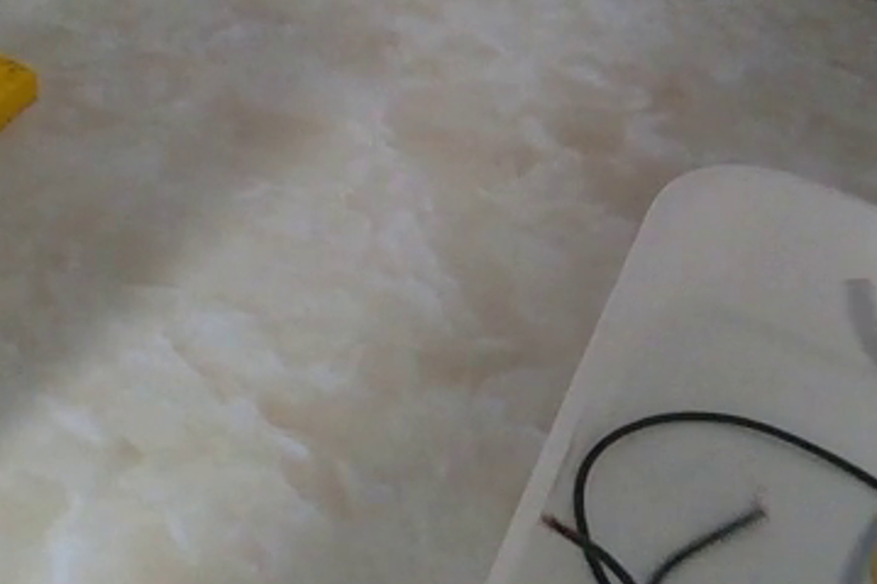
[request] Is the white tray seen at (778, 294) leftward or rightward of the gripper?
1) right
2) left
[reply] 1) right
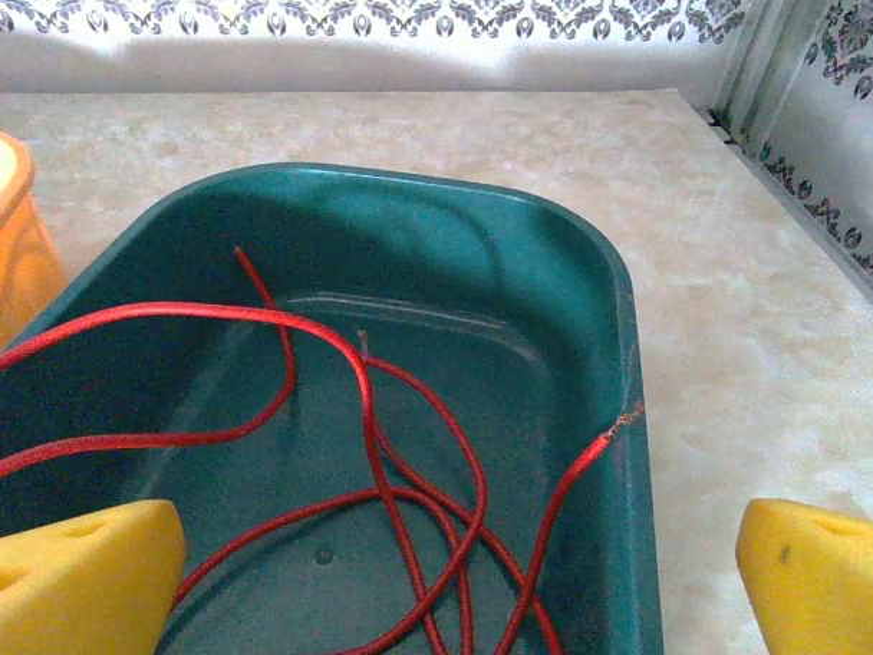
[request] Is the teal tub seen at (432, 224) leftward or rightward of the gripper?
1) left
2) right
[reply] 1) left
